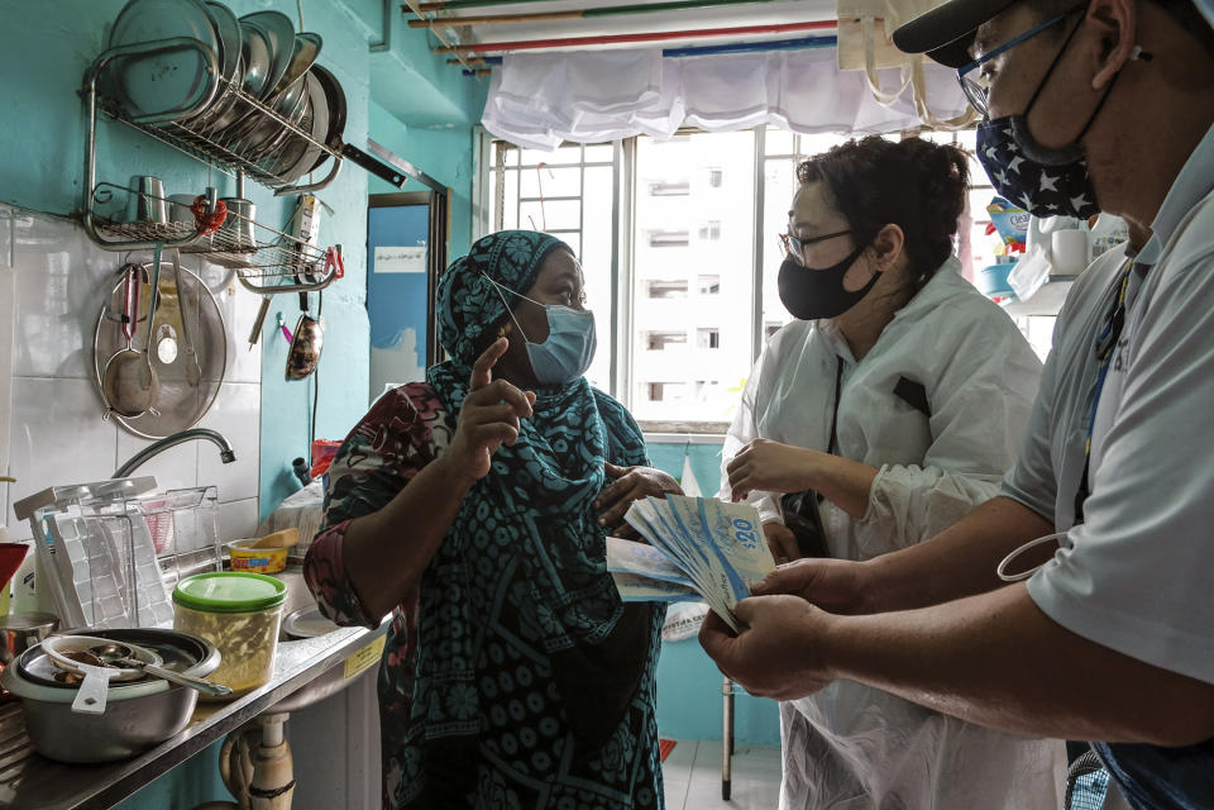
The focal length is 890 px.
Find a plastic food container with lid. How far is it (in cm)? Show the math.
Position in the image: (234, 623)
Endpoints: (206, 573), (266, 682)
Size in pixels = √((266 − 206)² + (682 − 573)²) = 124 px
True size ≈ 17.8 cm
Depth = focal length × true size ÷ size in pixels = 890 × 17.8 ÷ 124 = 127.8 cm
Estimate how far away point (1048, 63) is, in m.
0.78
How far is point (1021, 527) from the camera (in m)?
0.95
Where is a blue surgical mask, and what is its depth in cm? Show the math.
Position in the image: (559, 342)
Endpoints: (487, 276), (583, 373)
Size in pixels = √((583 − 487)² + (373 − 276)²) = 136 px
True size ≈ 18.1 cm
Depth = focal length × true size ÷ size in pixels = 890 × 18.1 ÷ 136 = 118.4 cm
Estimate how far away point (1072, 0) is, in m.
0.76
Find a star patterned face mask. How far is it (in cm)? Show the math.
Position in the image: (1041, 162)
Endpoints: (1026, 210), (1081, 23)
Size in pixels = √((1081 − 1026)² + (210 − 23)²) = 195 px
True size ≈ 18.8 cm
Depth = focal length × true size ÷ size in pixels = 890 × 18.8 ÷ 195 = 85.8 cm
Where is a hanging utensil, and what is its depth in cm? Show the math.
Position in the image: (129, 362)
Endpoints: (127, 417), (133, 265)
Size in pixels = √((133 − 127)² + (417 − 265)²) = 152 px
True size ≈ 26.0 cm
Depth = focal length × true size ÷ size in pixels = 890 × 26.0 ÷ 152 = 152.2 cm
